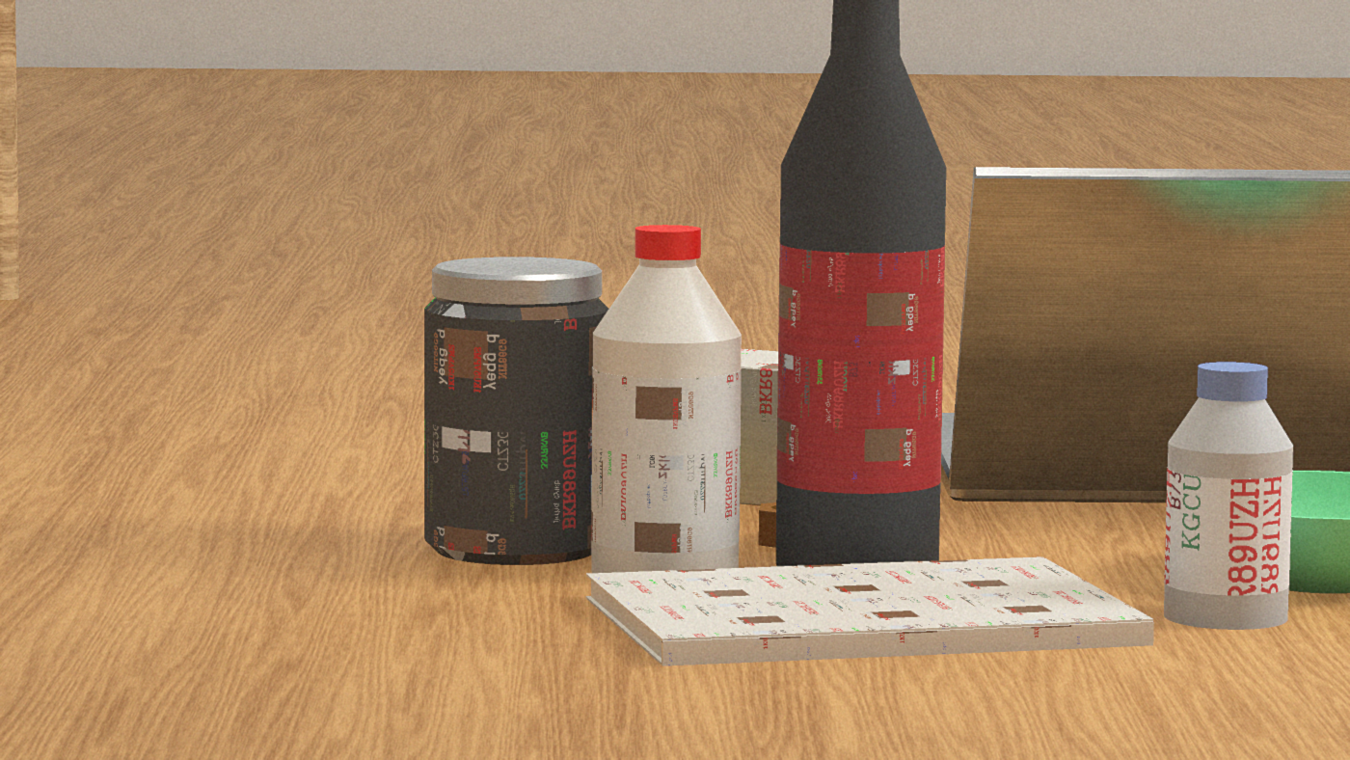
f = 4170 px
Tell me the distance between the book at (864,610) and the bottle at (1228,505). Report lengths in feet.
0.5
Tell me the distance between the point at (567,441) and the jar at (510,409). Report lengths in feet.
0.1
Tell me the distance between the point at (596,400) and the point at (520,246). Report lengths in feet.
4.5
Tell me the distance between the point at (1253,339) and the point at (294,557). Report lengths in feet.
1.6
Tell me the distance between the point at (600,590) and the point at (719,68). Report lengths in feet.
11.3
